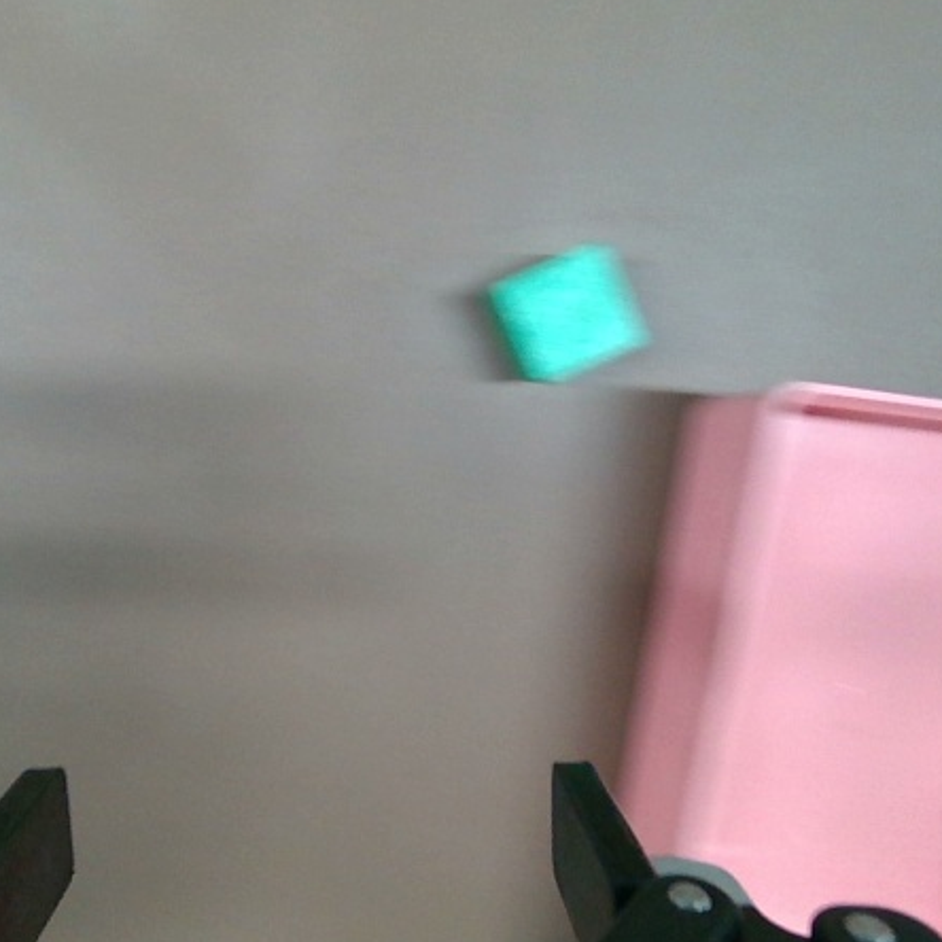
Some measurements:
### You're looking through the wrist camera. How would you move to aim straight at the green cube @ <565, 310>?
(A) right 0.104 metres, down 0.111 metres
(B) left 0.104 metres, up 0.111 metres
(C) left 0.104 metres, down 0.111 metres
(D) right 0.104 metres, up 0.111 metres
D

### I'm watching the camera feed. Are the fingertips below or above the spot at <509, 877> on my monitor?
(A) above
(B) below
A

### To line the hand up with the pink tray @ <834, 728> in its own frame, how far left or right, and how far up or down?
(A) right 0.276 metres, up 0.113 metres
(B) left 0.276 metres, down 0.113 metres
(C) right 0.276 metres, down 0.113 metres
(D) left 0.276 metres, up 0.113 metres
C

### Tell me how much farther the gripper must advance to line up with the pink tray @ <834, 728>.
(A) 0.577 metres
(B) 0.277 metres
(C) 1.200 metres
B

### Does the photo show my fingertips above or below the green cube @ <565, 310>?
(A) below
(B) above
A

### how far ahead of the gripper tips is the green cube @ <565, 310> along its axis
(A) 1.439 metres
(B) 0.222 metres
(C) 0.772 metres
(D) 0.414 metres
B

